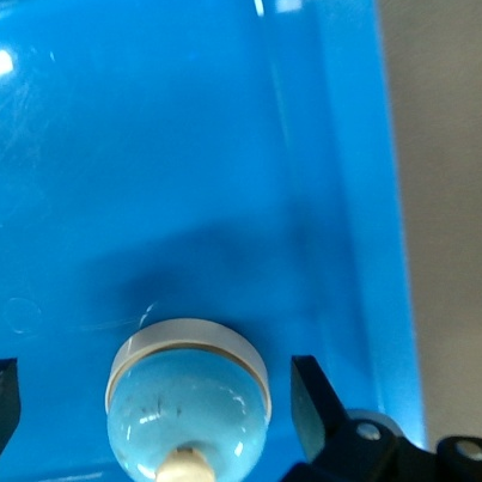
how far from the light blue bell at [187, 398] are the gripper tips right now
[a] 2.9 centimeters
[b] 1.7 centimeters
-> b
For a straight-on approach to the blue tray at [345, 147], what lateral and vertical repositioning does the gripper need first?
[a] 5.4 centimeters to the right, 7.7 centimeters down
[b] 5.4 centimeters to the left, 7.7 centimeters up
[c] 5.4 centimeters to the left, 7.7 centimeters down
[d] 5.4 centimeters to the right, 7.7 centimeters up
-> d
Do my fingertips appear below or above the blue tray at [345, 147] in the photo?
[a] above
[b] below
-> b
